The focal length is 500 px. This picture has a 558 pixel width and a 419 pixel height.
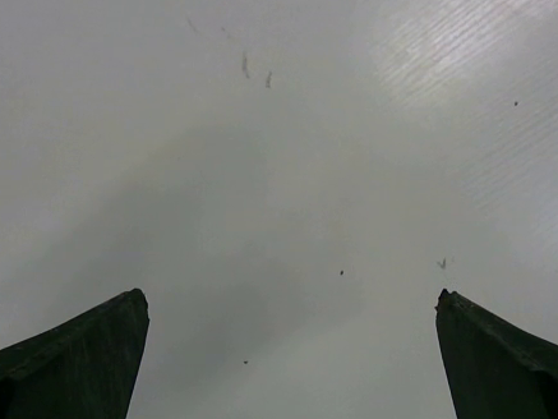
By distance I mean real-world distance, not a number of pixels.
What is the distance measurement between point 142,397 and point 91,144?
18.7 cm

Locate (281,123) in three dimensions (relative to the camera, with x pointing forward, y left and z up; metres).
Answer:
(0.323, -0.002, 0.054)

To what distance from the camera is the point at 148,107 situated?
13.00 inches

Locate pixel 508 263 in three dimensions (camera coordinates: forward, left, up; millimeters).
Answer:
(325, -155, -36)

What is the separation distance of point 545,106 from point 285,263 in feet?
0.638

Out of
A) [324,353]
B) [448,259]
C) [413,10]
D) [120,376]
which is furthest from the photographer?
[324,353]

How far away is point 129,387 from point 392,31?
10.04 inches

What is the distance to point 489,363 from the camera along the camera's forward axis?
101 millimetres

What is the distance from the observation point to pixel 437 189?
32.1 cm

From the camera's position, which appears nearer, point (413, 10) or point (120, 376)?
point (120, 376)

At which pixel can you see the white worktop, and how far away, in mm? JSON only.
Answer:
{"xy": [284, 127], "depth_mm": 323}

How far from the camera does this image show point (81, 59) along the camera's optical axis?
0.329 metres

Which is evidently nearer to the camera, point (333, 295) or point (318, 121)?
point (318, 121)

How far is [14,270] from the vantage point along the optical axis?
362 millimetres

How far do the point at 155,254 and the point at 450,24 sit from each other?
24.1 centimetres

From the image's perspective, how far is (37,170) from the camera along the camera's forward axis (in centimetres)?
34.6

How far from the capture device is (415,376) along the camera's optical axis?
34.8 centimetres

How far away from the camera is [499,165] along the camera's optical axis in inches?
12.36
